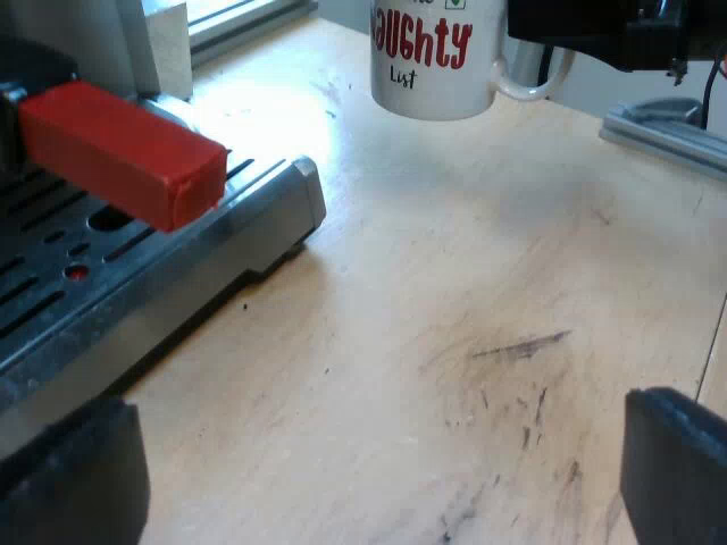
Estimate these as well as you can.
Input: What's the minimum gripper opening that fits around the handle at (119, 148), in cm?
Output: 2.4 cm
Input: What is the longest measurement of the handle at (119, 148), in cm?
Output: 4.9 cm
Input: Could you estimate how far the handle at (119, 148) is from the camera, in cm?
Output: 15.2 cm
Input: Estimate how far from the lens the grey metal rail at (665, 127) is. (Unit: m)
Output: 0.582 m
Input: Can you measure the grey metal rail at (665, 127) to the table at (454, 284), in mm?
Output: 279 mm
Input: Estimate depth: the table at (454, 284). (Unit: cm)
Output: 43.1 cm
